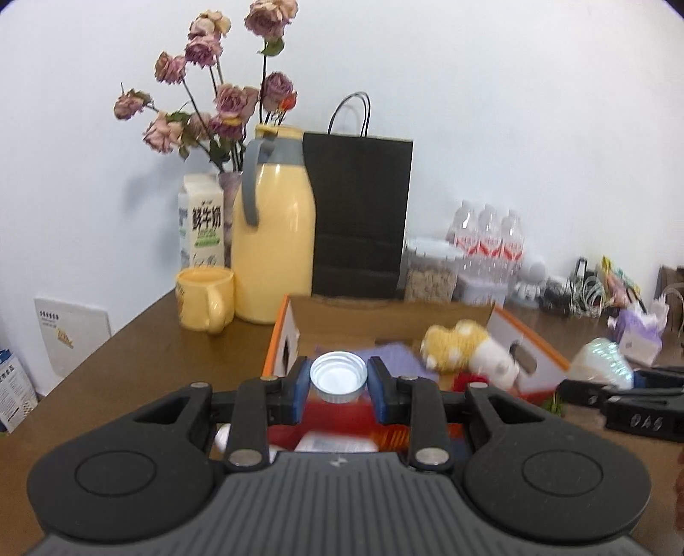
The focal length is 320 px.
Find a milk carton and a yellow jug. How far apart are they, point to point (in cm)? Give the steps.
Milk carton: at (201, 227), depth ≈ 54.2 cm
Yellow jug: at (274, 257), depth ≈ 48.0 cm
Difference in the image plane ≈ 16.7 cm
Depth difference = 54.2 - 48.0 = 6.2 cm
Total distance = sqrt(difference in the image plane^2 + depth difference^2) = sqrt(16.7^2 + 6.2^2) = 17.8 cm
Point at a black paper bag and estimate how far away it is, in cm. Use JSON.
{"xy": [359, 214], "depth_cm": 60.3}
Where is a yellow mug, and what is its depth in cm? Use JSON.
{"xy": [205, 297], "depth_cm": 43.7}
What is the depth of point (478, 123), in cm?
63.9
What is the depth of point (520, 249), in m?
0.676
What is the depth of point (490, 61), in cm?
58.2
